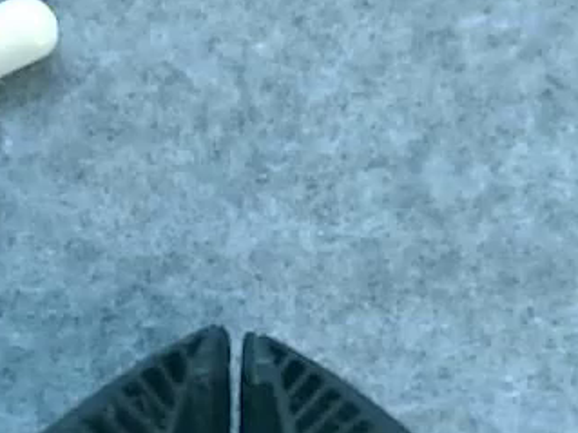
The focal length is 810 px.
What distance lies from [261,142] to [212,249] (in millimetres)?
21

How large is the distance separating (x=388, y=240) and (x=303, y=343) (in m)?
0.023

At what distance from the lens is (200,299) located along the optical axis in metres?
0.140

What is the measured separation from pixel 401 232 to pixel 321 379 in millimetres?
36

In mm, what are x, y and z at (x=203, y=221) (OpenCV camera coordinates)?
(-15, 1, 142)

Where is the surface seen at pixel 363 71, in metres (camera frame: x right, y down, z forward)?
(0.013, -0.026, 0.144)

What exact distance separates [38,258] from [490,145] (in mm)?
81

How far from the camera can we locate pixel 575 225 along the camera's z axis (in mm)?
138

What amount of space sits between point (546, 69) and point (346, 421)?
0.241 ft

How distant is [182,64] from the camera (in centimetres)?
14.6

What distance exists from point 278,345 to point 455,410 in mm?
34

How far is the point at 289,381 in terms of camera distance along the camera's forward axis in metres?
0.116

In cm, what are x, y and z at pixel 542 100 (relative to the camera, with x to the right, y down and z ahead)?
(4.4, -2.0, 14.2)

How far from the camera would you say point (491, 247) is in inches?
5.45

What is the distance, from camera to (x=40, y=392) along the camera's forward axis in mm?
140

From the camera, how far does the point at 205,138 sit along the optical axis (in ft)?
0.473

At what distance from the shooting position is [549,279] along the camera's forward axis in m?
0.137

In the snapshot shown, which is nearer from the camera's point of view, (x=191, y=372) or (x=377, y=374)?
(x=191, y=372)

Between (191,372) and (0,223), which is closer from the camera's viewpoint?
(191,372)

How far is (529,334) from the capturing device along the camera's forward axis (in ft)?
0.447
